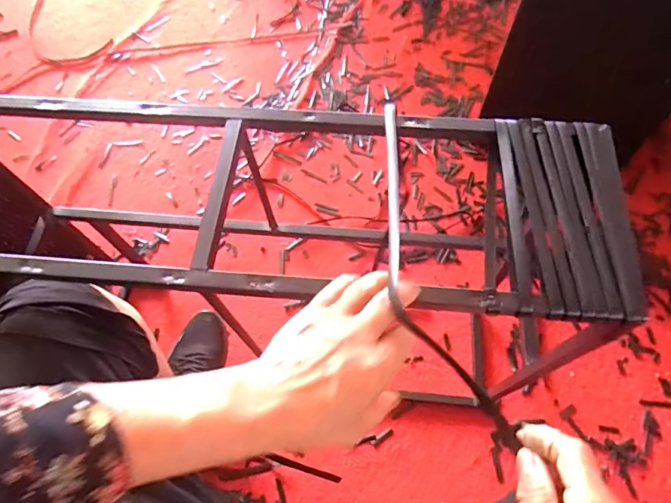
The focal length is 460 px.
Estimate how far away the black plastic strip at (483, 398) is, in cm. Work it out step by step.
Edge pixels: (385, 105), (516, 452)
Real span ≈ 26.7 cm
Apparent span = sqrt((516 - 385)^2 + (452 - 105)^2) = 371 px
Distance = focal length * real span / apparent span = 460 * 26.7 / 371 = 33.1 cm
